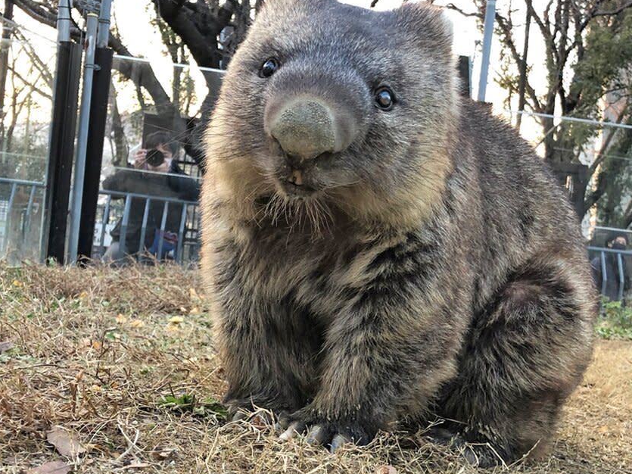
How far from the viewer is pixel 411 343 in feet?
10.3

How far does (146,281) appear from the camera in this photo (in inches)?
280

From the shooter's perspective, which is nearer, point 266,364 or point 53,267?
point 266,364

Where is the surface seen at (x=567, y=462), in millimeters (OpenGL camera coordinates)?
(1112, -996, -3783)

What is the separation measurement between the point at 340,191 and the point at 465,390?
3.89ft

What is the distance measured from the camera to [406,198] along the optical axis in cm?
303

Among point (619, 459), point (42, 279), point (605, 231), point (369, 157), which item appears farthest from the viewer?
point (605, 231)

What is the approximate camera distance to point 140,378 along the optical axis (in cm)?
358

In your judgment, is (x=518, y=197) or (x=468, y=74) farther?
(x=468, y=74)

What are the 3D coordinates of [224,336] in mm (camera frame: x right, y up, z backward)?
(-369, -401, -3447)

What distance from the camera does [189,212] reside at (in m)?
9.70

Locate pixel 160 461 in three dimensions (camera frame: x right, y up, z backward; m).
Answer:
(-0.47, -0.68, -2.59)

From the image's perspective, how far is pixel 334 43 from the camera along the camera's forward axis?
2.98 meters

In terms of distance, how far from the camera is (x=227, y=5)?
14.6 m

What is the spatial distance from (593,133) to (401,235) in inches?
330

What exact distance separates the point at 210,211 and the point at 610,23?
1885 centimetres

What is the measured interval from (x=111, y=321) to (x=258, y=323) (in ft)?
6.37

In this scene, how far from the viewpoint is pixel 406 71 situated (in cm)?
311

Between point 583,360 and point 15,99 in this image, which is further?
point 15,99

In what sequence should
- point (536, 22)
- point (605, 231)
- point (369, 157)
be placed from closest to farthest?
point (369, 157) → point (605, 231) → point (536, 22)

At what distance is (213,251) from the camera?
11.3 ft

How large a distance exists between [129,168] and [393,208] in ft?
22.7

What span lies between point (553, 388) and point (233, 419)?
1.36 meters
